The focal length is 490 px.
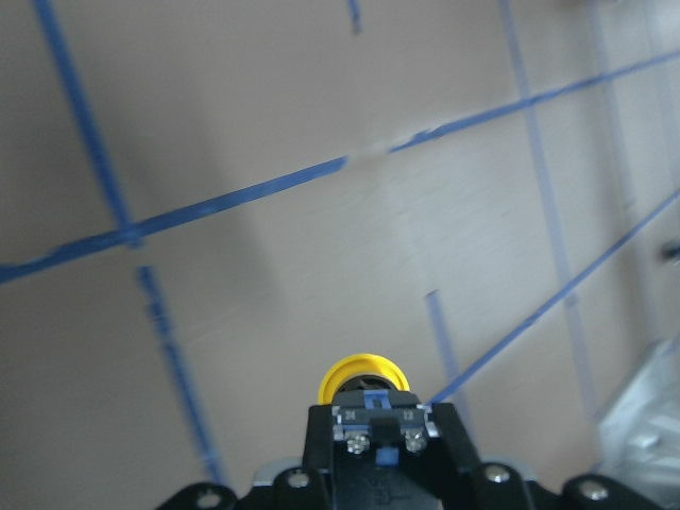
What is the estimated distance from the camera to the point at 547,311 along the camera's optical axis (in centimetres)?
69.7

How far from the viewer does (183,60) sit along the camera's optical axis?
35.9 cm

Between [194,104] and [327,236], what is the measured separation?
0.162 m

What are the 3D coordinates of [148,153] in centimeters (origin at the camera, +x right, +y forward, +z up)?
(-13.5, 33.6, 6.9)

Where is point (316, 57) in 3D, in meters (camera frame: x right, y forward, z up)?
(-0.026, 0.453, 0.181)

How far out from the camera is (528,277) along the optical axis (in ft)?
2.166

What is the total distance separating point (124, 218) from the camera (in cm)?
32.3

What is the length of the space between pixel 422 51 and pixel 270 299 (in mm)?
346

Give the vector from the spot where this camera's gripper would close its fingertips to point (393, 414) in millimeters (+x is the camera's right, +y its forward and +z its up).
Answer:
(5, 5, 5)

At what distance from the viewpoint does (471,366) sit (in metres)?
0.603

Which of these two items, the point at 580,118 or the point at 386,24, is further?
the point at 580,118

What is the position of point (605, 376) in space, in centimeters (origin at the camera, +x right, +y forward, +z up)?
(43.1, 81.2, -20.3)

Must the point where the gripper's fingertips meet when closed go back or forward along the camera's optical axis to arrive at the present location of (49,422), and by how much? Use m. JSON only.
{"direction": "forward", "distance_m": 0.127}

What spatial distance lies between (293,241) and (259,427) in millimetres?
155

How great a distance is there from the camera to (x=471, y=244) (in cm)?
61.9

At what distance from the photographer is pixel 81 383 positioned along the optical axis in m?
0.301

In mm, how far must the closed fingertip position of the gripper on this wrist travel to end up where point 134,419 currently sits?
227

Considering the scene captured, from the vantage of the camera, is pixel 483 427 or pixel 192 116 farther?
pixel 483 427

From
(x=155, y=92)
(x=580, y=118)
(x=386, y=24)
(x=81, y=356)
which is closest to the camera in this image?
(x=81, y=356)

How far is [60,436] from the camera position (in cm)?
29.1

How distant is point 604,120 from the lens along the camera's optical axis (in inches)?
32.32

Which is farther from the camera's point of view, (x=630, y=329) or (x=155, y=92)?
(x=630, y=329)

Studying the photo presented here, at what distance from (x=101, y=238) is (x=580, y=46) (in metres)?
0.753

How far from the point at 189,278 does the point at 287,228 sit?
0.327 feet

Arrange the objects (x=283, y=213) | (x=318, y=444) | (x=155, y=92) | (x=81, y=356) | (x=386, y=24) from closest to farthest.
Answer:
(x=318, y=444) < (x=81, y=356) < (x=155, y=92) < (x=283, y=213) < (x=386, y=24)

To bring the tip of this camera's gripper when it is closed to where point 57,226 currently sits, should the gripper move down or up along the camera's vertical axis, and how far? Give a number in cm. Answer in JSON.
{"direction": "up", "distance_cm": 7.5}

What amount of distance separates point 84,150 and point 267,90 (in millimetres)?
161
